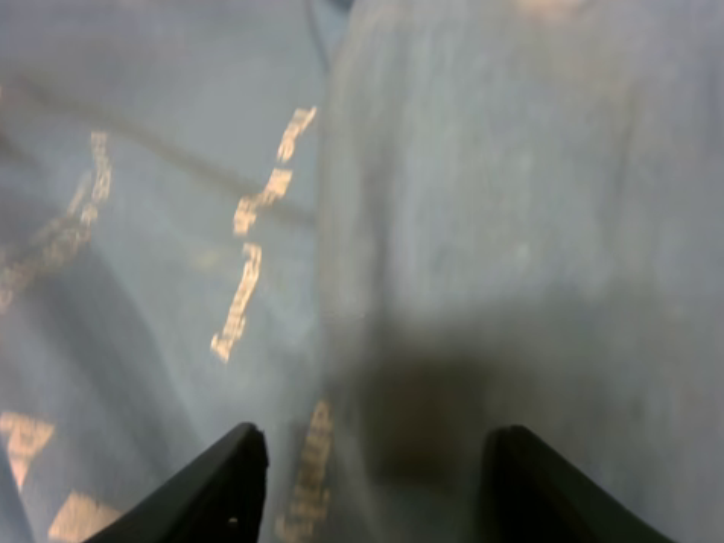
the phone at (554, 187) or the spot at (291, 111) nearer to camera I can't see the phone here.
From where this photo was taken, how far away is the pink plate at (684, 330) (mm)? This image doesn't seem to have a pink plate in it.
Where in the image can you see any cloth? (583, 227)
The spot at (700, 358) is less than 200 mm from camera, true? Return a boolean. True
